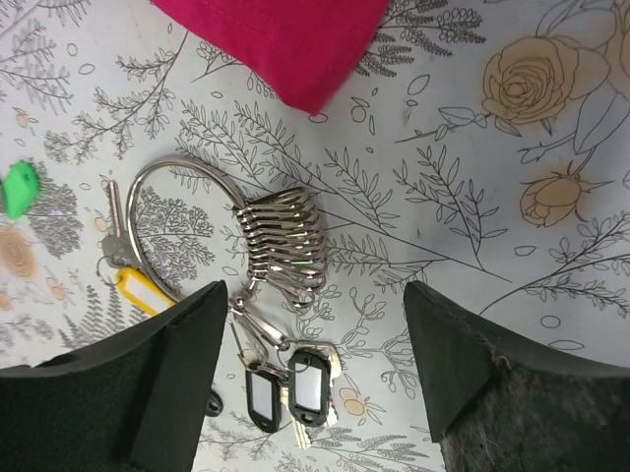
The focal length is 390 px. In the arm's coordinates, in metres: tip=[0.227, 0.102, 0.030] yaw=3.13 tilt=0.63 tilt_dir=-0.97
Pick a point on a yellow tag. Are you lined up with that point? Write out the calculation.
Yellow tag: pixel (136, 287)
Where the gripper would land if it went straight down: (338, 264)
Offset right in the picture ≈ -0.122 m
Offset up in the picture ≈ -0.033 m
Picture right, in the arm's axes = (cos(yaw), sin(yaw)) = (cos(3.13), sin(3.13)) = (-1.000, 0.012)
Picture up, in the arm's axes = (-sin(yaw), cos(yaw)) = (-0.012, -1.000)
Move = offset right × picture right + offset up × picture up = -0.122 × (-1.000, 0.012) + (-0.033) × (-0.012, -1.000) = (0.122, 0.032) m
New position = tip + move = (0.227, 0.102) + (0.122, 0.032) = (0.349, 0.134) m
Length of the move = √(0.122² + 0.032²) = 0.126 m
Lined up (within 0.02 m)? 0.126 ≥ 0.02, so no
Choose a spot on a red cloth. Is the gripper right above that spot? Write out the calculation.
Red cloth: pixel (302, 44)
Where the gripper would land if it went straight down: (338, 264)
Offset right in the picture ≈ -0.009 m
Offset up in the picture ≈ 0.086 m
Picture right, in the arm's axes = (cos(yaw), sin(yaw)) = (cos(3.13), sin(3.13)) = (-1.000, 0.012)
Picture up, in the arm's axes = (-sin(yaw), cos(yaw)) = (-0.012, -1.000)
Move = offset right × picture right + offset up × picture up = -0.009 × (-1.000, 0.012) + 0.086 × (-0.012, -1.000) = (0.008, -0.086) m
New position = tip + move = (0.227, 0.102) + (0.008, -0.086) = (0.235, 0.016) m
Length of the move = √(0.008² + (-0.086)²) = 0.086 m
Lined up (within 0.02 m)? 0.086 ≥ 0.02, so no
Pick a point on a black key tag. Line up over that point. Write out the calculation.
Black key tag: pixel (309, 371)
Where the gripper would land if it went straight down: (338, 264)
Offset right in the picture ≈ -0.013 m
Offset up in the picture ≈ -0.060 m
Picture right, in the arm's axes = (cos(yaw), sin(yaw)) = (cos(3.13), sin(3.13)) = (-1.000, 0.012)
Picture up, in the arm's axes = (-sin(yaw), cos(yaw)) = (-0.012, -1.000)
Move = offset right × picture right + offset up × picture up = -0.013 × (-1.000, 0.012) + (-0.060) × (-0.012, -1.000) = (0.014, 0.060) m
New position = tip + move = (0.227, 0.102) + (0.014, 0.060) = (0.241, 0.162) m
Length of the move = √(0.014² + 0.060²) = 0.062 m
Lined up to begin with (within 0.02 m)? 0.062 ≥ 0.02, so no
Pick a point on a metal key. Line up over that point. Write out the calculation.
Metal key: pixel (302, 438)
Where the gripper would land if it went straight down: (338, 264)
Offset right in the picture ≈ -0.019 m
Offset up in the picture ≈ -0.111 m
Picture right, in the arm's axes = (cos(yaw), sin(yaw)) = (cos(3.13), sin(3.13)) = (-1.000, 0.012)
Picture up, in the arm's axes = (-sin(yaw), cos(yaw)) = (-0.012, -1.000)
Move = offset right × picture right + offset up × picture up = -0.019 × (-1.000, 0.012) + (-0.111) × (-0.012, -1.000) = (0.020, 0.111) m
New position = tip + move = (0.227, 0.102) + (0.020, 0.111) = (0.247, 0.213) m
Length of the move = √(0.020² + 0.111²) = 0.113 m
Lined up to begin with (within 0.02 m)? 0.113 ≥ 0.02, so no
